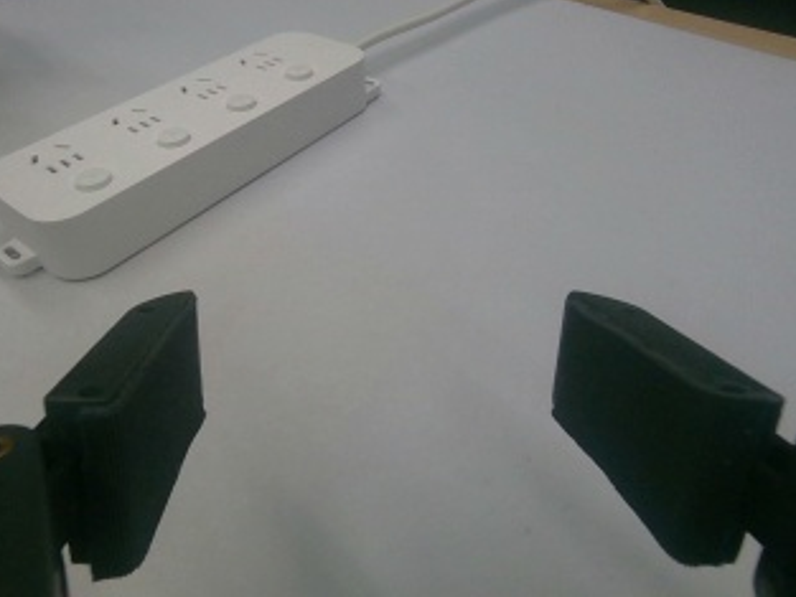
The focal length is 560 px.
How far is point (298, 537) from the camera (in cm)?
15.3
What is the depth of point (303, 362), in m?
0.196
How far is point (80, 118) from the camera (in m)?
0.332
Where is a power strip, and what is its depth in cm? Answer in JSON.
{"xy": [97, 189], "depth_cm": 22.3}
